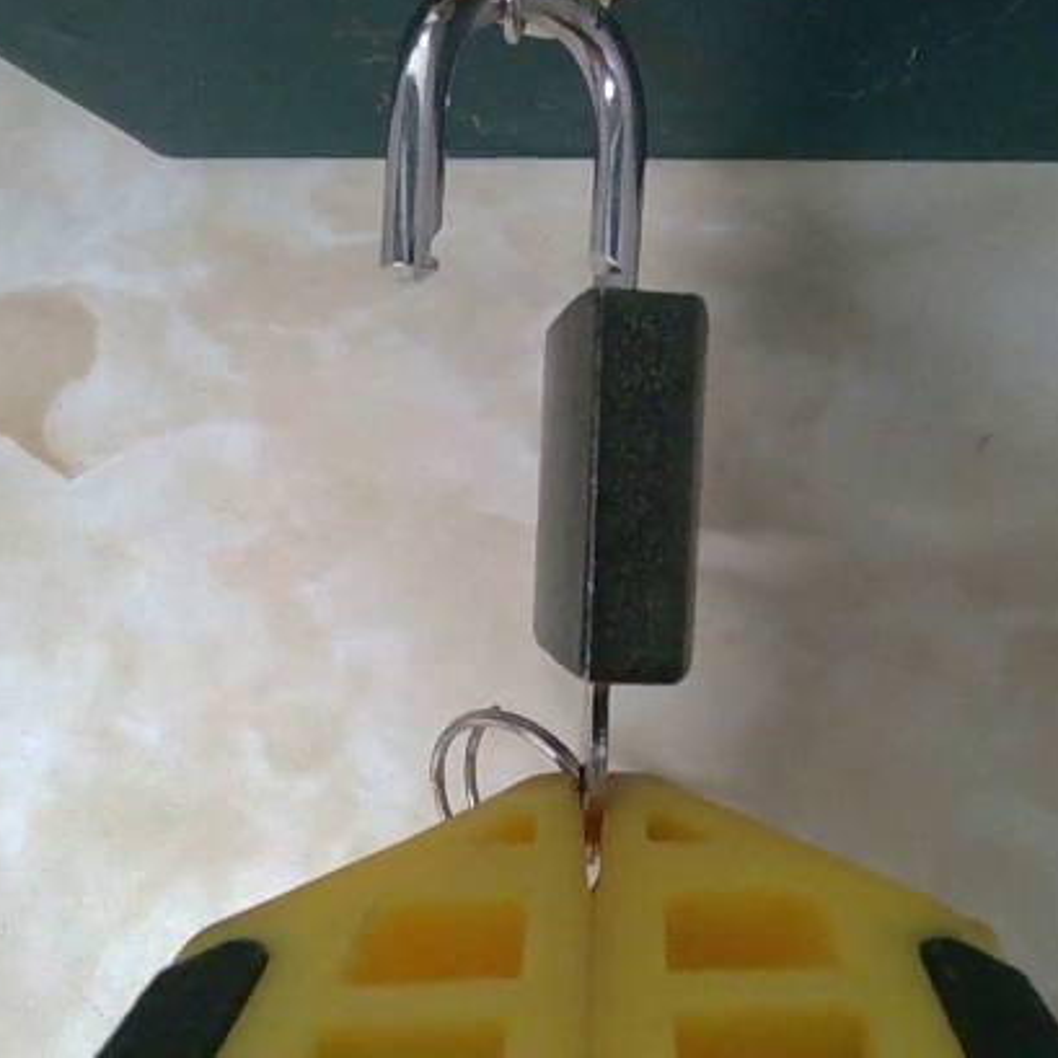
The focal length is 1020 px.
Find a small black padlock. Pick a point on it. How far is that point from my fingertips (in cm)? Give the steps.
Where the fingertips would meet: pixel (586, 832), depth ≈ 9.3 cm
Small black padlock: pixel (622, 347), depth ≈ 7.4 cm
Forward = object depth - fingertip depth = 7.4 - 9.3 = -1.9 cm
Right of the fingertips ≈ 0.2 cm
Down from the fingertips ≈ -4.3 cm
Straight-line distance = sqrt(forward^2 + right^2 + down^2) = sqrt((-1.9)^2 + 0.2^2 + (-4.3)^2) = 4.7 cm
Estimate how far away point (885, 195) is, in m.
0.119
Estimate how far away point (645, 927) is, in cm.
6.6
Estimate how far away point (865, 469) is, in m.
0.114
